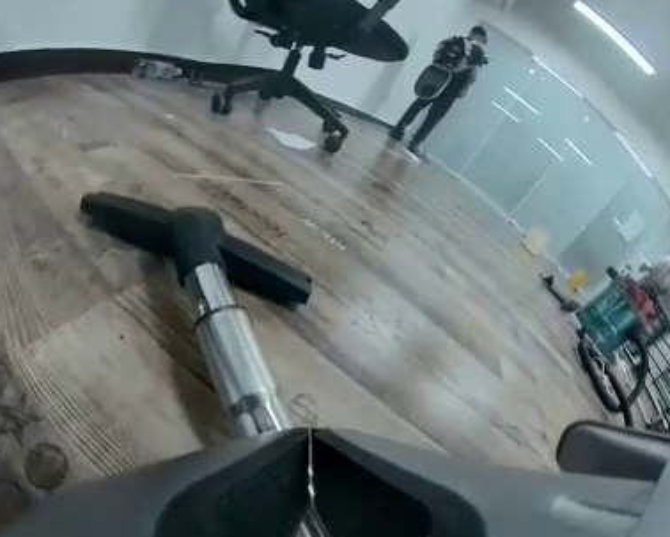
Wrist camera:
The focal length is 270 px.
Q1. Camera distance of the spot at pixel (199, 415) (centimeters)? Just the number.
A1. 15.5

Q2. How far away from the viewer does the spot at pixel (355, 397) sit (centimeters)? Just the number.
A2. 23.3

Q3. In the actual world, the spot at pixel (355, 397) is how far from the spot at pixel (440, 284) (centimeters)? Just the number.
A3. 36.8

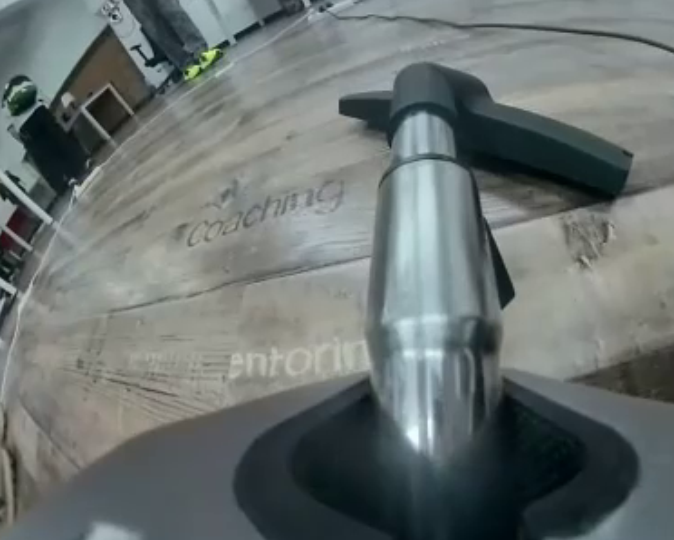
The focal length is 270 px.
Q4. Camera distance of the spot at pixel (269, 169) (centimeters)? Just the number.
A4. 31.5

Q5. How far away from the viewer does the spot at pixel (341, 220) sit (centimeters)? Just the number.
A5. 21.3

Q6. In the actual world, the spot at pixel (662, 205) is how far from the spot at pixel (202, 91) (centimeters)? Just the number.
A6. 142.5

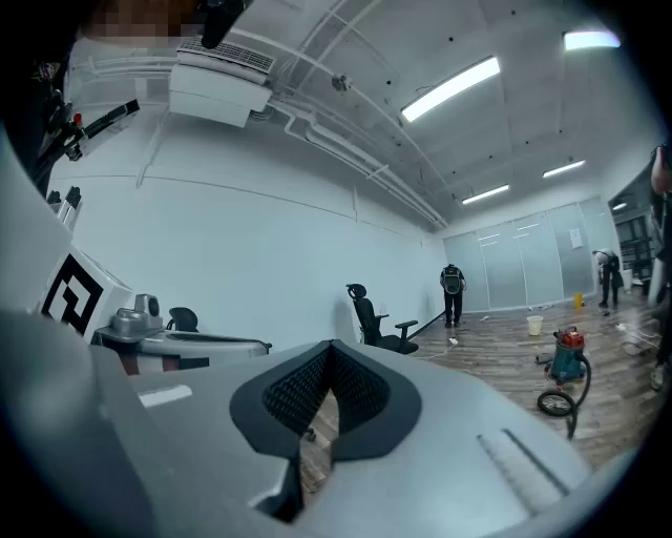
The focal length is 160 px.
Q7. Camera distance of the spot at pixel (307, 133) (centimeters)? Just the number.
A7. 144.3

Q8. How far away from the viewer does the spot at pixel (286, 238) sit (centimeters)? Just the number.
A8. 159.6

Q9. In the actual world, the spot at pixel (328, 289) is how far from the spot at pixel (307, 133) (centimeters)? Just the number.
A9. 175.4

